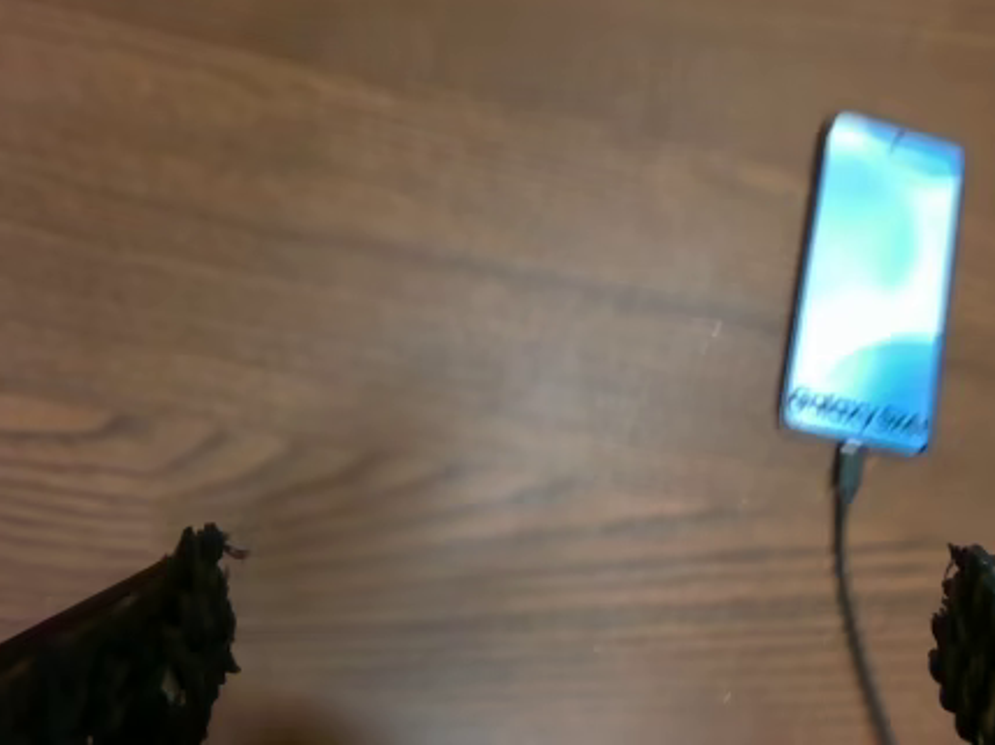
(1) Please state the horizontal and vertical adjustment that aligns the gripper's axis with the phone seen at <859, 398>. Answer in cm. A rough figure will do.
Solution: 12 cm right, 11 cm down.
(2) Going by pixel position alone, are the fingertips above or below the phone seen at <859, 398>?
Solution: Below.
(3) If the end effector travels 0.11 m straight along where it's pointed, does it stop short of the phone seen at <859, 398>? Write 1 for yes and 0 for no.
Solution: 1
